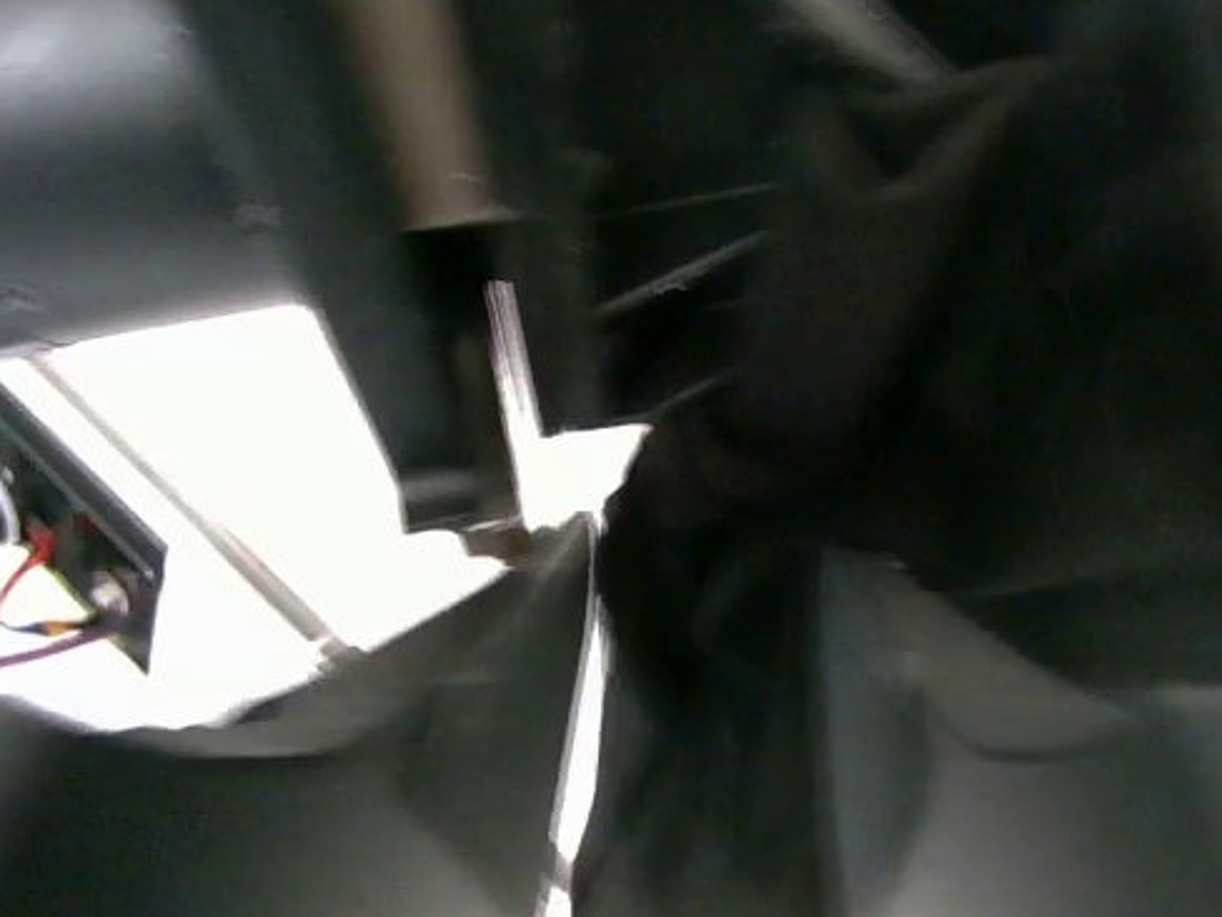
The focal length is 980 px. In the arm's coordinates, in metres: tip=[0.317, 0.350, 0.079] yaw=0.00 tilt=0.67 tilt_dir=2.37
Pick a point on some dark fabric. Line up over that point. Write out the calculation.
Dark fabric: at (1085, 286)
Spot straight below the gripper: (708, 534)
Gap right in the picture ≈ 0.043 m
Gap up in the picture ≈ 0.036 m
Picture right, in the arm's axes = (cos(yaw), sin(yaw)) = (cos(0.00), sin(0.00)) = (1.000, 0.000)
Picture up, in the arm's axes = (-sin(yaw), cos(yaw)) = (0.000, 1.000)
Move = gap right × picture right + gap up × picture up = 0.043 × (1.000, 0.000) + 0.036 × (0.000, 1.000) = (0.043, 0.036) m
Target = tip + move = (0.317, 0.350) + (0.043, 0.036) = (0.360, 0.386) m
Length of the move = √(0.043² + 0.036²) = 0.056 m
Lined up to begin with (within 0.02 m)? 0.056 ≥ 0.02, so no
